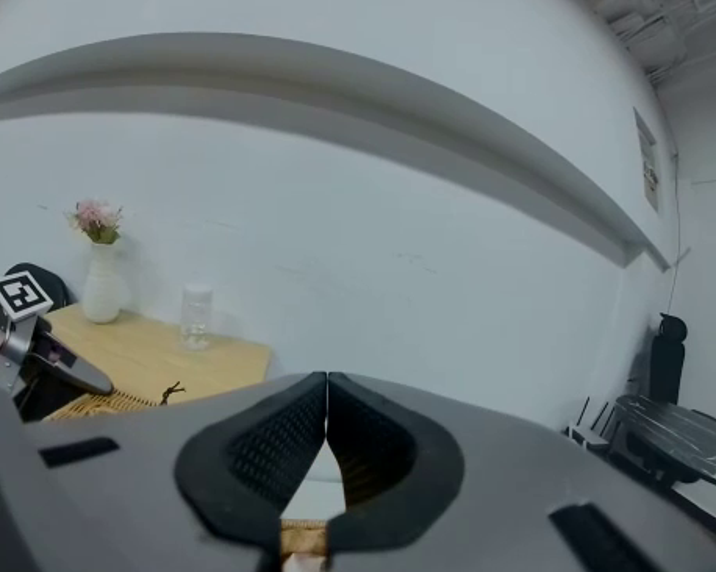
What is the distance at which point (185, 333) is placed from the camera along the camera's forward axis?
0.454 metres

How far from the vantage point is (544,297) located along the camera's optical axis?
2.666 ft

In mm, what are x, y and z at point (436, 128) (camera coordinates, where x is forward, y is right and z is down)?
(608, 248, -463)

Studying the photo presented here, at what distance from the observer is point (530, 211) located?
28.95 inches

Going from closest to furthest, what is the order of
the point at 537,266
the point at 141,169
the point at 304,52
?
the point at 304,52
the point at 141,169
the point at 537,266

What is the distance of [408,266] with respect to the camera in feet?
2.165

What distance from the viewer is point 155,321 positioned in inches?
20.50

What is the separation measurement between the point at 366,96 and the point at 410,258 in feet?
1.550

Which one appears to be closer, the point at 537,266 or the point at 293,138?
the point at 293,138

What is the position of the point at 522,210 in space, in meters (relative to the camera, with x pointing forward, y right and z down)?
(0.726, 0.585, -0.252)

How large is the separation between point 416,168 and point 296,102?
0.382m

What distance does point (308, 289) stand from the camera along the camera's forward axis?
1.998 feet

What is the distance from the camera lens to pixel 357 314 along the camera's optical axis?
2.134ft

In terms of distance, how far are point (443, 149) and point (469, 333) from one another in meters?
0.584

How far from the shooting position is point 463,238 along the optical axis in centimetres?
68.6

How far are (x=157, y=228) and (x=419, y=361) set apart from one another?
855 mm

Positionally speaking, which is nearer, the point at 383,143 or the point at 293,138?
the point at 293,138

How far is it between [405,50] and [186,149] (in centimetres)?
61.1

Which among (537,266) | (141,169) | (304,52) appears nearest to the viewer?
(304,52)

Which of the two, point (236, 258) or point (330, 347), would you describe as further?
point (330, 347)

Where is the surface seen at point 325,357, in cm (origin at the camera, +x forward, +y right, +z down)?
(65.2, -8.8, 20.2)

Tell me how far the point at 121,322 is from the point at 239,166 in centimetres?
52.7

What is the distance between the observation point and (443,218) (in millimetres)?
660
